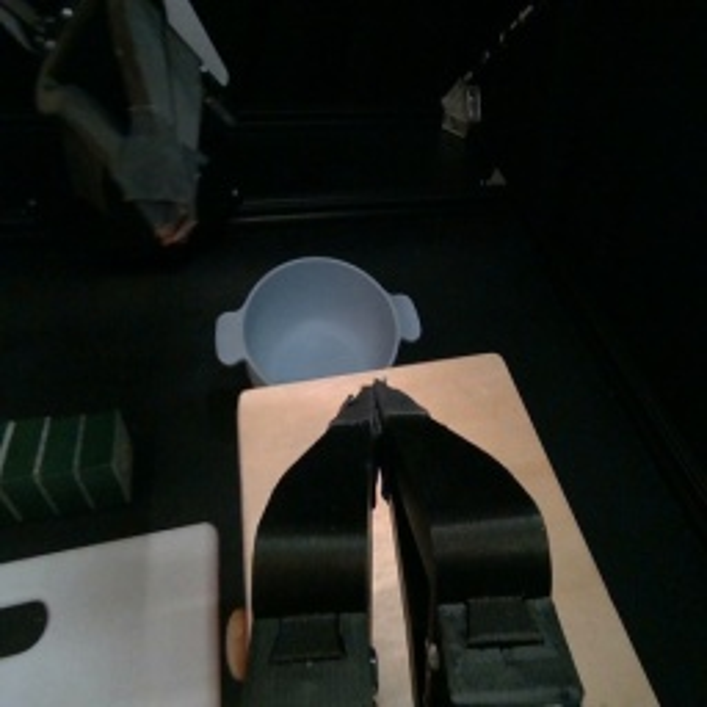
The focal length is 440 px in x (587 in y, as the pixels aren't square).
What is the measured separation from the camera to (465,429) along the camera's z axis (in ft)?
0.706

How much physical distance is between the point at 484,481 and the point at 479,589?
0.017 meters

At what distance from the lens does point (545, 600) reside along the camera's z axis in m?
0.072

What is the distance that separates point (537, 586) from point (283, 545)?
0.043 m

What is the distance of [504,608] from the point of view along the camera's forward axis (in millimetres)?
72

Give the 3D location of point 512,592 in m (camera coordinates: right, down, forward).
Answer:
(0.026, 0.030, 0.072)

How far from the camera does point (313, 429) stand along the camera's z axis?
0.665 ft

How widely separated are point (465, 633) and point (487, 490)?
20 mm

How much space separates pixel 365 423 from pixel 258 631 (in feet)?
0.156

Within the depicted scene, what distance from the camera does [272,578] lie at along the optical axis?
7.1 cm

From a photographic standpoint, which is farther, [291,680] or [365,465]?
[365,465]

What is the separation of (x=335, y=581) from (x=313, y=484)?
1.7 centimetres

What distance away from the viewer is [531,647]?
0.068 metres

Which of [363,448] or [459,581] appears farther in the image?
[363,448]

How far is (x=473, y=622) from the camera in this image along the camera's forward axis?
0.231ft

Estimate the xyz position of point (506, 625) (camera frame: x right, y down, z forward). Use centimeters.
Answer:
(2.5, 3.4, 7.0)

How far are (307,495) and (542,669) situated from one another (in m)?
0.044

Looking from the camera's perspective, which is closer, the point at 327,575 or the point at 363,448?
the point at 327,575

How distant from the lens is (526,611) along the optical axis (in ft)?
0.235

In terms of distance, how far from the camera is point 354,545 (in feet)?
0.238

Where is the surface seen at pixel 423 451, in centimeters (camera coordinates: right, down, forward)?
(1.5, 1.7, 9.6)
